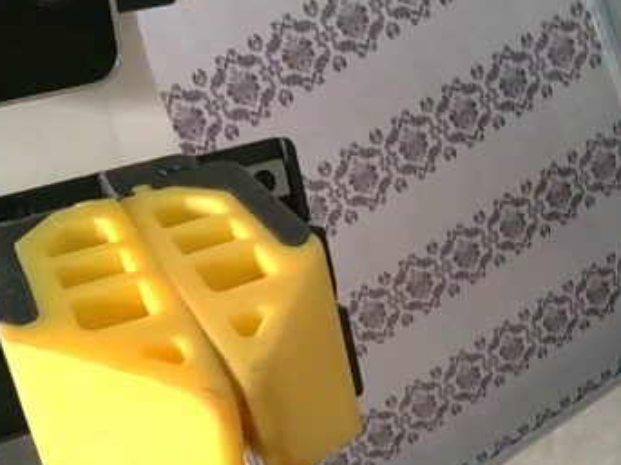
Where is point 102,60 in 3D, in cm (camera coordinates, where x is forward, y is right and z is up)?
(15.1, -4.4, 3.6)

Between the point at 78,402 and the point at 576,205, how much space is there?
78.2 cm

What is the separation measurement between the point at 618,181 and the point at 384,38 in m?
0.316

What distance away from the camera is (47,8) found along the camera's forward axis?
0.141 metres

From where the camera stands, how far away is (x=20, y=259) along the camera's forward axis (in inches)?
4.45

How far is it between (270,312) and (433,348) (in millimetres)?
719

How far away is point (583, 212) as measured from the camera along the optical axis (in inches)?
31.80

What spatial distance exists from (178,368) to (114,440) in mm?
14

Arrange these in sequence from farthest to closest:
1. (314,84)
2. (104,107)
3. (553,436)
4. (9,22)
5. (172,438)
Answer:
(553,436) → (314,84) → (104,107) → (9,22) → (172,438)

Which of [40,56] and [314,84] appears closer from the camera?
[40,56]

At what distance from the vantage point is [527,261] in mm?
801

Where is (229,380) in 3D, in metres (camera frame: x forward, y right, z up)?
(0.088, -0.010, -0.019)

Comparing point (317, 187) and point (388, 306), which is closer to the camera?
point (317, 187)

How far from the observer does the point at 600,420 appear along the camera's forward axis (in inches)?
29.58

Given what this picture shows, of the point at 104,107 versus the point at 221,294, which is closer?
the point at 221,294

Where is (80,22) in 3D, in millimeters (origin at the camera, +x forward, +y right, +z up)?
(145, -46, 42)

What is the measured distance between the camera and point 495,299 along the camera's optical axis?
800 mm

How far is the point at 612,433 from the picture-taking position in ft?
2.389

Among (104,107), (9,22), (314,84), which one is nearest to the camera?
(9,22)

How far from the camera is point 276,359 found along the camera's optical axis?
89 mm

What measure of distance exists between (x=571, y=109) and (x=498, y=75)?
0.094 meters

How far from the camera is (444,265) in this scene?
773 millimetres
